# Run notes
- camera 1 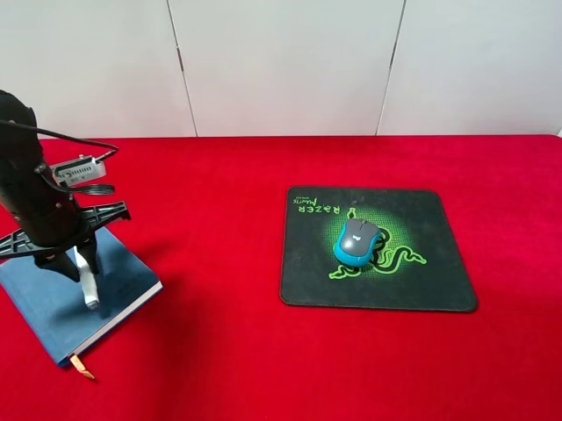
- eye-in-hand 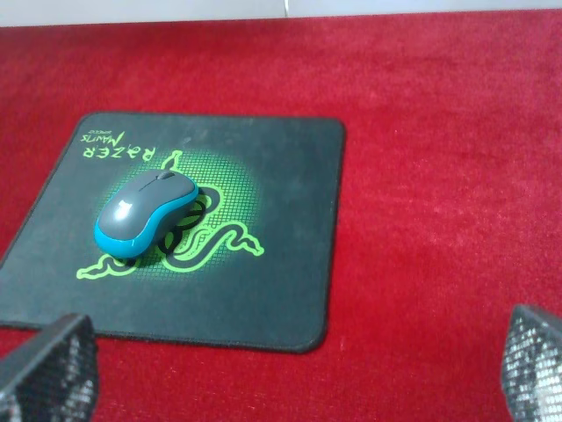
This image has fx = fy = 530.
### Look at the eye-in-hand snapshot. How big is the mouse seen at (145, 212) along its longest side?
3.4 in

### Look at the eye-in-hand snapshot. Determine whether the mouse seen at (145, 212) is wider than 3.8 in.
no

